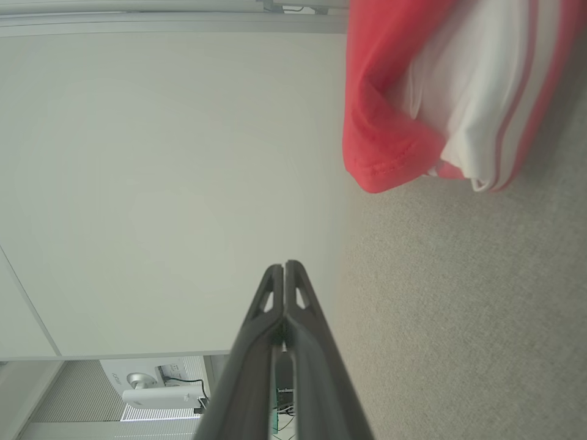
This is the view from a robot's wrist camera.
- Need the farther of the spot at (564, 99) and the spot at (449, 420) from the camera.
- The spot at (449, 420)
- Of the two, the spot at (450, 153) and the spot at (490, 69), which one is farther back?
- The spot at (450, 153)
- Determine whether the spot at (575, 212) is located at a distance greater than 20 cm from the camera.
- No
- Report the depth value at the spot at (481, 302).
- 17 cm
